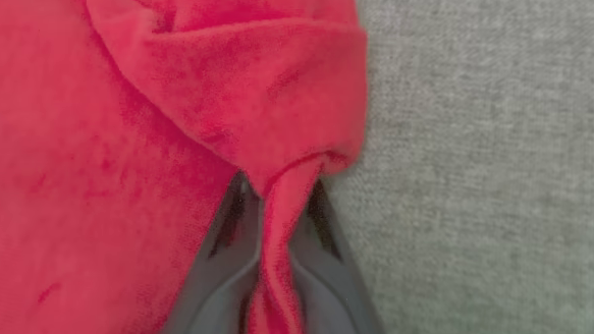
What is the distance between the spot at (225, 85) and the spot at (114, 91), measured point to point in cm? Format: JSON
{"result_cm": 3}
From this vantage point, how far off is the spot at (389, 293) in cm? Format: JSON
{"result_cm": 9}
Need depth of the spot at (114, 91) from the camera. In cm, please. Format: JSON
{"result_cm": 11}
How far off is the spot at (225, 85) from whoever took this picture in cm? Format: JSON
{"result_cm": 9}
